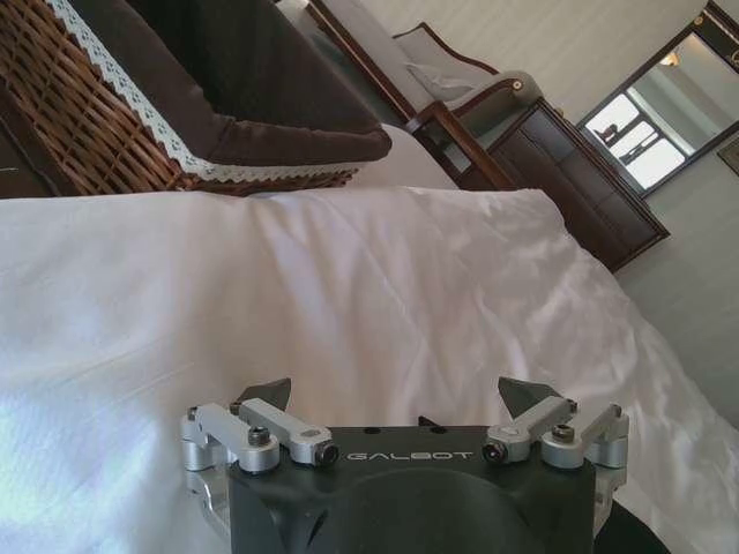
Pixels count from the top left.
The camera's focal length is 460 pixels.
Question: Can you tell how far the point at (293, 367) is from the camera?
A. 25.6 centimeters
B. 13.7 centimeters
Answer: A

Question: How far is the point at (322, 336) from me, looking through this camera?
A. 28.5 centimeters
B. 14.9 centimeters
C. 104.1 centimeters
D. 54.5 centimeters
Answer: A

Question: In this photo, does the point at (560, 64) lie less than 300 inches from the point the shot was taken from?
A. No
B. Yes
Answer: B

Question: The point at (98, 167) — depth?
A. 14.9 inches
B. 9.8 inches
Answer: A

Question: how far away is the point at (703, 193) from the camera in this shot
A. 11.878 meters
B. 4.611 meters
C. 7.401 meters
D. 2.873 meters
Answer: D

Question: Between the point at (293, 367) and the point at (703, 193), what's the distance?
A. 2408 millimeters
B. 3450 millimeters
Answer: B

